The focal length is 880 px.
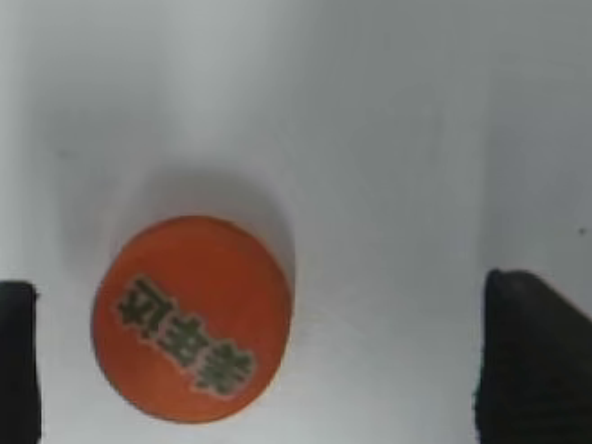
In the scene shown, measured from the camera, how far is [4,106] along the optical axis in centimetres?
12.9

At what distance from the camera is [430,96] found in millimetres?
124

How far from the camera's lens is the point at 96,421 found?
0.141m

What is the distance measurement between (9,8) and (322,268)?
59 mm

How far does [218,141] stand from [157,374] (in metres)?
0.034

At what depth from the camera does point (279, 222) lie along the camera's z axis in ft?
0.427

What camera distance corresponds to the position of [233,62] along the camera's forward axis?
0.408 ft

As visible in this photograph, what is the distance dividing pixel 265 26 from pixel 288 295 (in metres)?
0.038

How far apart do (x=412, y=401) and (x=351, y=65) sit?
52 mm

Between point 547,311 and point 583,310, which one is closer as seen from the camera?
point 547,311

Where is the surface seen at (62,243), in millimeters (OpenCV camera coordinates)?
(-35, 3, 134)

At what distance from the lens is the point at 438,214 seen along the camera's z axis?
128 mm

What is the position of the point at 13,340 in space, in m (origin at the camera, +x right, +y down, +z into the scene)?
(-0.034, 0.014, 0.108)

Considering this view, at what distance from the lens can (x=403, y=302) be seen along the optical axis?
132 millimetres

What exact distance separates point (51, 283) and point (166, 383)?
0.027 metres

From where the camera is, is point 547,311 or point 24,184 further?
point 24,184

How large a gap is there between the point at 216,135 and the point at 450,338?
4.6 cm

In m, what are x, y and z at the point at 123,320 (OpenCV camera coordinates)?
(-0.023, 0.013, 0.120)

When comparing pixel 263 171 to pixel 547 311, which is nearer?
pixel 547 311

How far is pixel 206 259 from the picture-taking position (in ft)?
0.391

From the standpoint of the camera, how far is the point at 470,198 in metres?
0.127
